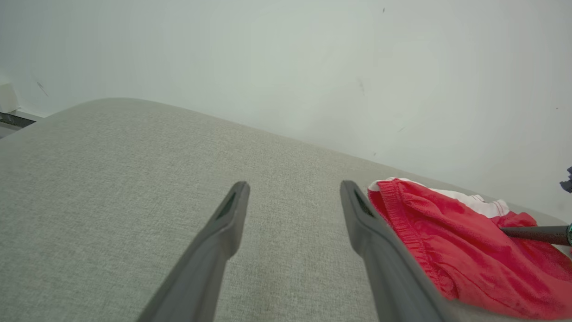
- measured depth of the wall at (x=270, y=62): 56.8 cm
